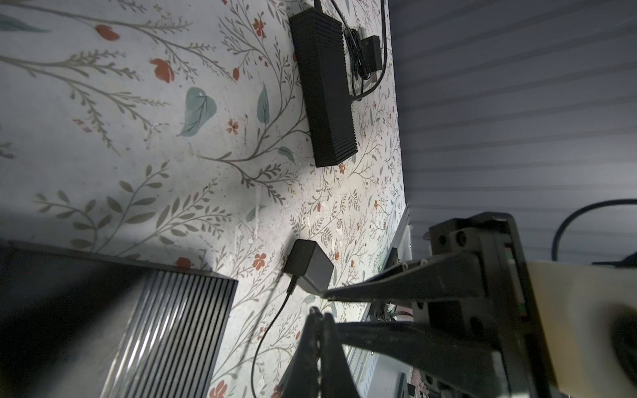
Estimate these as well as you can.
Is the point at (254, 317) less than 80 millimeters from the camera? Write 1 for yes and 0 for no.
=> 0
Less than 49 millimeters from the camera: is that where the point at (69, 323) is? Write 1 for yes and 0 for no.
=> 0
Need the farther of the point at (229, 194) and the point at (305, 19) from the camera.
=> The point at (305, 19).
Distance of the point at (516, 348) from camera < 200 millimeters? Write 1 for yes and 0 for no.
=> 1
How far back from the lens is the point at (534, 381)?
=> 103 millimeters.
So how far is the point at (69, 323) from the point at (229, 194)?
=> 98 millimeters.
